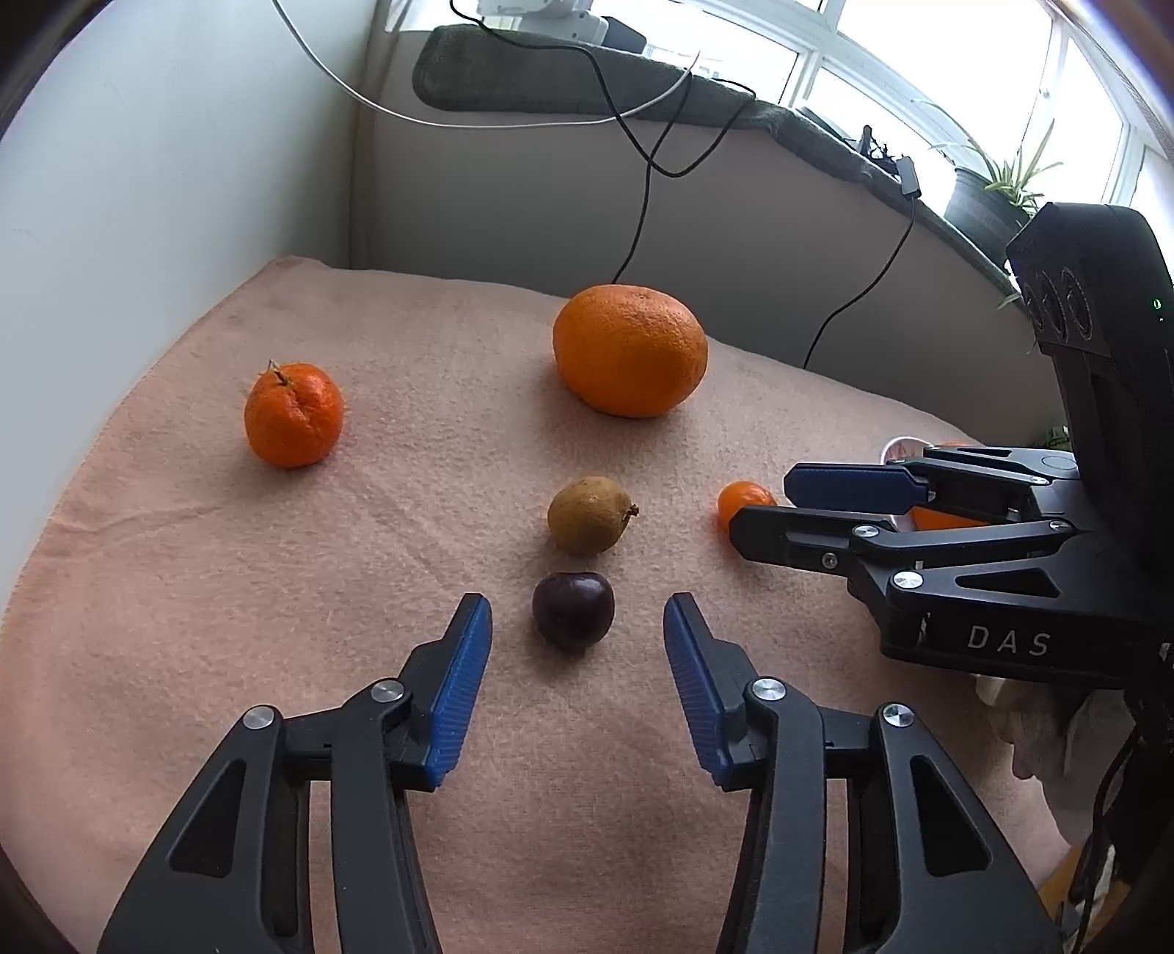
### Is a small cleared corner of the counter enough for the dark cherry at (572, 607) if it's enough for the large orange at (629, 349)?
(A) no
(B) yes
(B) yes

### Which one would leave more free room on a small plate if set down on it, the dark cherry at (572, 607) or the large orange at (629, 349)?
(A) the large orange
(B) the dark cherry
(B) the dark cherry

### Looking from the bottom of the picture upward, is the large orange at (629, 349) seen earlier than the dark cherry at (572, 607)?
(A) yes
(B) no
(B) no

### To keep the dark cherry at (572, 607) from colliding with the small orange fruit at (295, 402), which sideways direction in the image should it not be moved, left or right?
(A) left
(B) right
(A) left

### Turn the image a quarter turn counterclockwise. Which of the dark cherry at (572, 607) or the small orange fruit at (295, 402) would then be further left?
(A) the small orange fruit
(B) the dark cherry
(A) the small orange fruit

